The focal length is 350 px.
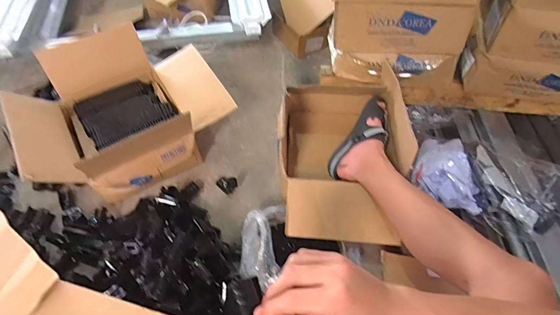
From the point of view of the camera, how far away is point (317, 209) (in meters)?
0.79

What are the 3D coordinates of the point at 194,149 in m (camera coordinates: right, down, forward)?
(-0.231, -0.021, 0.955)

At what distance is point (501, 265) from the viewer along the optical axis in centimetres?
59.0

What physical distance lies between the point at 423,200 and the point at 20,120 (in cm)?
92.1

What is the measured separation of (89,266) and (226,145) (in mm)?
470

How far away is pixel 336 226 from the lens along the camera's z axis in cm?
79.1

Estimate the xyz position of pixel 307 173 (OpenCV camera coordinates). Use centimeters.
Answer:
(7.2, 4.2, 93.3)

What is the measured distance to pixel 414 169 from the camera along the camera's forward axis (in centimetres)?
92.2

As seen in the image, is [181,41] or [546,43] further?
[181,41]

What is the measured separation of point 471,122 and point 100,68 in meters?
1.06

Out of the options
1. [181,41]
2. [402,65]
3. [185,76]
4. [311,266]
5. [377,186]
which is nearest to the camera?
[311,266]

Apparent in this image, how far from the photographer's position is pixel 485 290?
23.59 inches

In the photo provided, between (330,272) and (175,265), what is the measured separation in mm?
454

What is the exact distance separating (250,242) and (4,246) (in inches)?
19.25

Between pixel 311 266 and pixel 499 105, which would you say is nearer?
pixel 311 266

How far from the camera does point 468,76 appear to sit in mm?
940

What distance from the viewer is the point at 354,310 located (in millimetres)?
316

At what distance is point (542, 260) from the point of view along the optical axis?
0.78 metres

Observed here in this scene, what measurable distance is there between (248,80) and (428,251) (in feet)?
2.65

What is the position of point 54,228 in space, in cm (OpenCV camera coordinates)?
(-56.9, 17.8, 88.9)

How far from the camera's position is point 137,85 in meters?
1.05

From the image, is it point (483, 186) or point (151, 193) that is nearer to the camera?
point (483, 186)

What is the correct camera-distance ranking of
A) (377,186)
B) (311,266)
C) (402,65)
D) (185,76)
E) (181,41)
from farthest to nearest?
1. (181,41)
2. (185,76)
3. (402,65)
4. (377,186)
5. (311,266)
